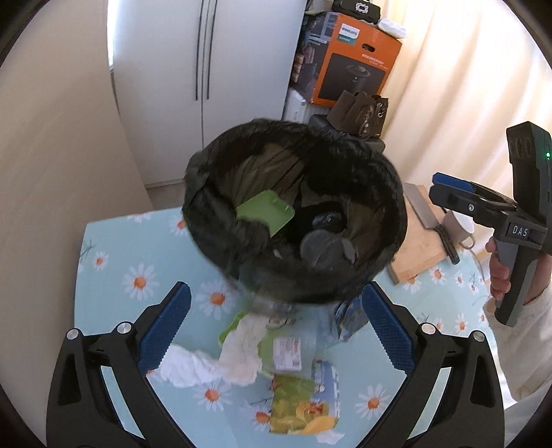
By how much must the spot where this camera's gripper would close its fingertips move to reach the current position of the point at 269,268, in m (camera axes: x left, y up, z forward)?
(0.004, 0.002, 0.025)

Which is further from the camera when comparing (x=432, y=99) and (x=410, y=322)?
(x=432, y=99)

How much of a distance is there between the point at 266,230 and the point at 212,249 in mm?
46

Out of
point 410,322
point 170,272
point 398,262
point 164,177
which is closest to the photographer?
point 410,322

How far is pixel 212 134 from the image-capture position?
120.1 centimetres

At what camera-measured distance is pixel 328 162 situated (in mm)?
326

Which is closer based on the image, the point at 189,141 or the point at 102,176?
the point at 102,176

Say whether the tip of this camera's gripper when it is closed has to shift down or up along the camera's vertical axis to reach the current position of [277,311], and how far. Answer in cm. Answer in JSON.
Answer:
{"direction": "down", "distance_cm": 6.9}

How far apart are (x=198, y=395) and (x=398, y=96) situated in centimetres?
137.4

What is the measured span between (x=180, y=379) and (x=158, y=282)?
0.156 meters

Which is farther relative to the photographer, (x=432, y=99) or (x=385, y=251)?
(x=432, y=99)

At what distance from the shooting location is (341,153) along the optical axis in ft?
0.998

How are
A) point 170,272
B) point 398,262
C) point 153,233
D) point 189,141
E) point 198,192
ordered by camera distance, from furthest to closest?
1. point 189,141
2. point 398,262
3. point 153,233
4. point 170,272
5. point 198,192

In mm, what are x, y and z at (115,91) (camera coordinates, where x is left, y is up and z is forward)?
(852, 710, 715)

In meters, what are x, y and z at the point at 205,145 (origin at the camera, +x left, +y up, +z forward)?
(0.448, 0.507, 1.245)

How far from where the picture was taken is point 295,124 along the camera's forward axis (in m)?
0.289

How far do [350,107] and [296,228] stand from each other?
802 millimetres

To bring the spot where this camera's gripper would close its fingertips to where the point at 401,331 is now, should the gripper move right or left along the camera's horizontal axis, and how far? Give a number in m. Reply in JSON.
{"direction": "right", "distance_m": 0.051}

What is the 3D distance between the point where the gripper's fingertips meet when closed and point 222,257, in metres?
0.054

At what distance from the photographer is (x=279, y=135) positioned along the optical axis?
0.979 ft

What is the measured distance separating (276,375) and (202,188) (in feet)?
0.747

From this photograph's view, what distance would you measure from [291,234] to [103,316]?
0.357 meters

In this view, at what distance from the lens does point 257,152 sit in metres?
0.308

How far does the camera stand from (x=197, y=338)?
0.256 metres

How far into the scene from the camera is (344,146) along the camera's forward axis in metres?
0.294

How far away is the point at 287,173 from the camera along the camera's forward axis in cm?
35.8

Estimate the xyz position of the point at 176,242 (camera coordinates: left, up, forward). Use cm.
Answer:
(17.2, -3.1, 34.3)
